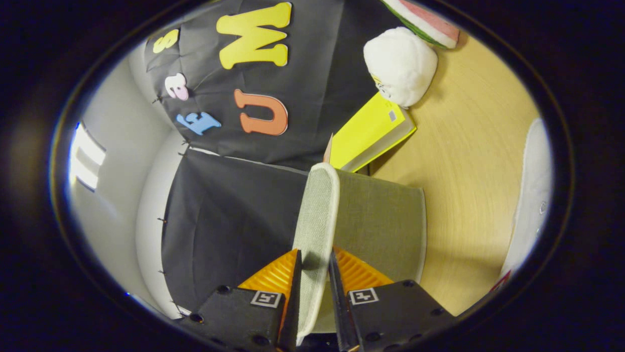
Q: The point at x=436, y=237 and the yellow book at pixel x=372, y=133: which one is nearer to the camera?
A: The point at x=436, y=237
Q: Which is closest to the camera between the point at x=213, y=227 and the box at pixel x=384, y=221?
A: The box at pixel x=384, y=221
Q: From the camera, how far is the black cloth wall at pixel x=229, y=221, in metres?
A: Roughly 0.97 meters
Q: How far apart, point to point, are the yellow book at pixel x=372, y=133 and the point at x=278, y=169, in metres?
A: Roughly 0.80 meters
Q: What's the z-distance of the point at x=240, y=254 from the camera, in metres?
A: Roughly 0.90 meters
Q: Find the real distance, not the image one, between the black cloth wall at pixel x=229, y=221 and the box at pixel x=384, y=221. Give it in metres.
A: Roughly 1.08 meters
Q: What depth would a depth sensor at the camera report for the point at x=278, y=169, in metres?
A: Roughly 1.03 meters
